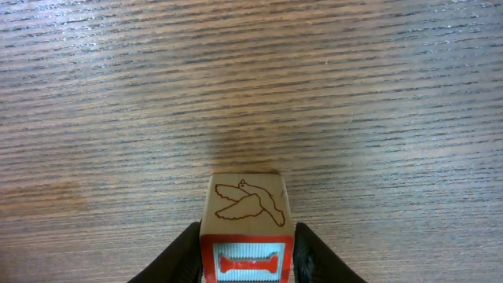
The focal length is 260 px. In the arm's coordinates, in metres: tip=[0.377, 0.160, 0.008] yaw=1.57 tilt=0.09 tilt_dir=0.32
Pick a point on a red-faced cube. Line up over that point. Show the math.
Red-faced cube: pixel (245, 206)
Going straight down, the gripper lands at: (248, 234)
Offset right in the picture ≈ -0.001 m
Offset up in the picture ≈ 0.015 m
Picture right, in the arm's axes = (cos(yaw), sin(yaw)) = (cos(1.57), sin(1.57)) = (0.001, 1.000)
Picture up, in the arm's axes = (-sin(yaw), cos(yaw)) = (-1.000, 0.001)
Move = offset right * picture right + offset up * picture up = -0.001 * (0.001, 1.000) + 0.015 * (-1.000, 0.001) = (-0.015, -0.001) m
New position = tip + move = (0.377, 0.160) + (-0.015, -0.001) = (0.362, 0.159) m
Length of the move = sqrt((-0.015)^2 + (-0.001)^2) = 0.015 m
Lined up already (within 0.02 m)? 0.015 < 0.02, so yes
